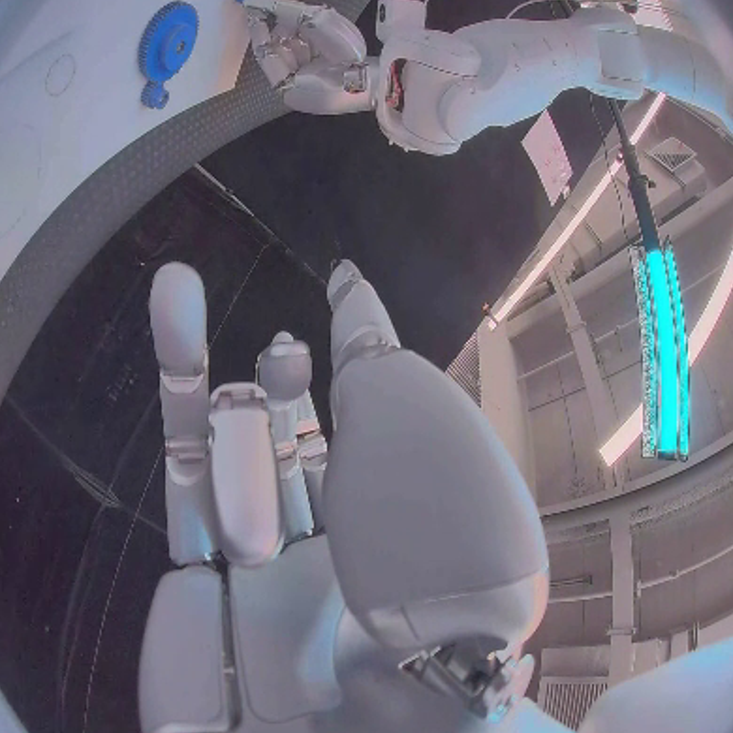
Operator: Could you tell me how far apart the surface at <568, 365> and the surface at <256, 316> really are?
Robot: 2958 millimeters.
Operator: Could you tell me how far apart the surface at <517, 241> and the surface at <358, 213> really are?
Robot: 739 millimeters.
Operator: Could you tell me how far apart the surface at <416, 269> and the surface at <581, 376> really are?
Robot: 2361 millimeters.
